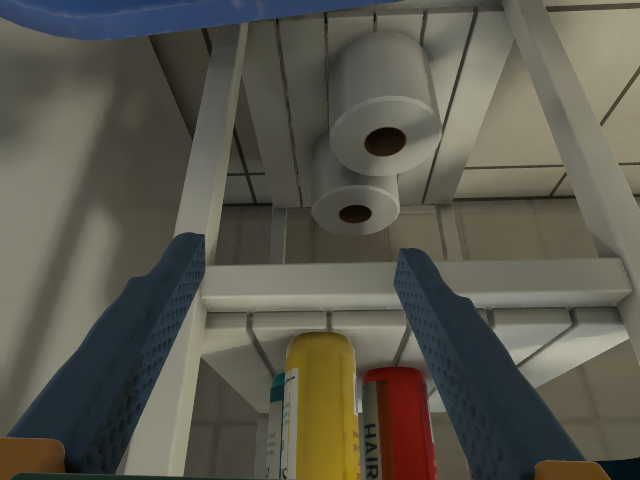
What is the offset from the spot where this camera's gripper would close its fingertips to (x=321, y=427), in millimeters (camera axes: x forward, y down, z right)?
(58, 92, 8)

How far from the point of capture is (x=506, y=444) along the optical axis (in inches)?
3.20

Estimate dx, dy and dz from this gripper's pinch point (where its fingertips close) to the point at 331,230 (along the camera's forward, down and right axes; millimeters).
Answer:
(389, -20, 22)

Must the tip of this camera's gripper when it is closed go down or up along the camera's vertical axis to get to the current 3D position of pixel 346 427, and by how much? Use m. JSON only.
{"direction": "down", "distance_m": 0.094}

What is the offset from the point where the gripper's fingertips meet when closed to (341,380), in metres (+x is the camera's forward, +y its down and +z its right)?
(0.074, 0.072, 0.019)

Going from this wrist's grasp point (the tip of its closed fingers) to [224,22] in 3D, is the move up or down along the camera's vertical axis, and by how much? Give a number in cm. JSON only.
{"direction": "up", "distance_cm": 15.0}

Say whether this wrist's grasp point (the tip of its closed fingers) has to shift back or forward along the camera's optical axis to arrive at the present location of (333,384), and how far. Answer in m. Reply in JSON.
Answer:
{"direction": "forward", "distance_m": 0.070}

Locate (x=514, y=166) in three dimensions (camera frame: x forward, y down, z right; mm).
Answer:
(808, -140, 371)

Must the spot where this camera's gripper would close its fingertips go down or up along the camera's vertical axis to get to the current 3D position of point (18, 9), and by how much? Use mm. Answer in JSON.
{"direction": "up", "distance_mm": 154}

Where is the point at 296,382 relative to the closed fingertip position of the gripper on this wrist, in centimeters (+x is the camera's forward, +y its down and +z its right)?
(7.4, 7.3, -0.6)

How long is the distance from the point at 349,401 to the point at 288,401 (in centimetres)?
3.5

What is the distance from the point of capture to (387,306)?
0.830 ft

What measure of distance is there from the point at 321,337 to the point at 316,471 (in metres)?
0.070

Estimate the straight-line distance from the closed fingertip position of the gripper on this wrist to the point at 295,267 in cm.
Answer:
8.3

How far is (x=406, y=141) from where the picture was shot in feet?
1.363

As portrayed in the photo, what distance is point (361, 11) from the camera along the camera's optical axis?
0.413 meters

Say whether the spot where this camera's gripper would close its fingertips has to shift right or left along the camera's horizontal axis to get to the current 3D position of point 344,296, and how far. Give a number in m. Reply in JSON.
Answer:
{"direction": "right", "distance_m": 0.021}

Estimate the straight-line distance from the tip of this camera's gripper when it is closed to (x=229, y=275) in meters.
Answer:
0.095

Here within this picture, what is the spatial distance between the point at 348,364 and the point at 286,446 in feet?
0.184

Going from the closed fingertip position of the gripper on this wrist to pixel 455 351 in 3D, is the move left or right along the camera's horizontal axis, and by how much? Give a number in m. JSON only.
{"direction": "right", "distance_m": 0.041}
